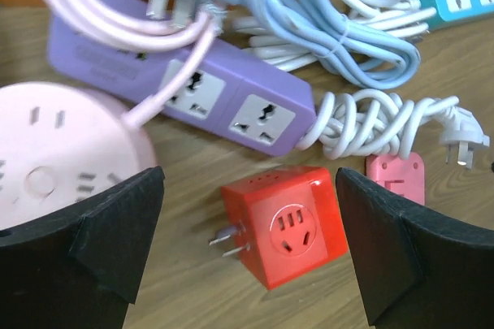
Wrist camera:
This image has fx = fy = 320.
Should a gripper that must stay clear of the red cube plug located at 286,229 avoid moving right from the white plug located at 463,133, as seen by the camera?
a. no b. yes

a

If the white plug located at 463,133 were stacked directly on top of the red cube plug located at 286,229, which way would the white plug located at 463,133 have to shift sideways in the image: left or right?
a. left b. right

a

After mirroring the image top-to-bottom, which would appear higher, the white plug located at 463,133 or the red cube plug located at 286,229?
a. the white plug b. the red cube plug

b

